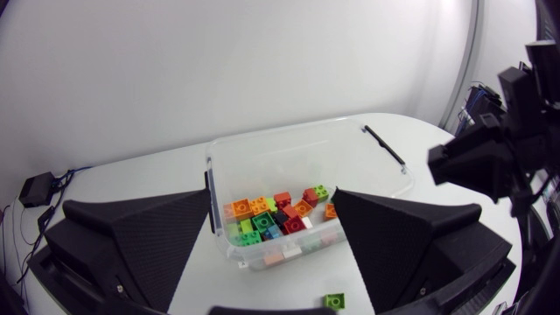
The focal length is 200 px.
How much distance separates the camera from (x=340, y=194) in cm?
9.8

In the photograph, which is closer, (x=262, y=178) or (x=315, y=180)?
(x=262, y=178)

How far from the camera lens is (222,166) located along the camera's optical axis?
1.043ft

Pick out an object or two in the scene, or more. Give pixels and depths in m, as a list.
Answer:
- container [289, 135]: 0.333 m
- green brick [334, 301]: 0.238 m

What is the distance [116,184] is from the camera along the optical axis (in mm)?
428

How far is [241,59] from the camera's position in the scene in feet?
1.570

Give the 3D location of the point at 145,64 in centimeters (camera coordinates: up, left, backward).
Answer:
(19.5, 31.4, -39.4)

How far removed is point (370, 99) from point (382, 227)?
0.781m

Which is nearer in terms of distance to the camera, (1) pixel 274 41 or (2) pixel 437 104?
(1) pixel 274 41

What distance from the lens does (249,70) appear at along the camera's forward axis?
50.6 centimetres

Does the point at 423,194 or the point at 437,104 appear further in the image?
the point at 437,104

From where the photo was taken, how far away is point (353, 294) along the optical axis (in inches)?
9.94

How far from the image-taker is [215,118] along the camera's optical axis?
55.9cm

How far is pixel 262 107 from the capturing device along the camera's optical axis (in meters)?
0.589

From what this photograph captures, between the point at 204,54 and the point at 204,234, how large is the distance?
1.353 feet

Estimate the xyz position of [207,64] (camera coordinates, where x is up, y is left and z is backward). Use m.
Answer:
(0.199, 0.162, -0.457)

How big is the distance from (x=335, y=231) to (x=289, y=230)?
14.5 centimetres

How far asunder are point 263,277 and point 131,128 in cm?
51.8
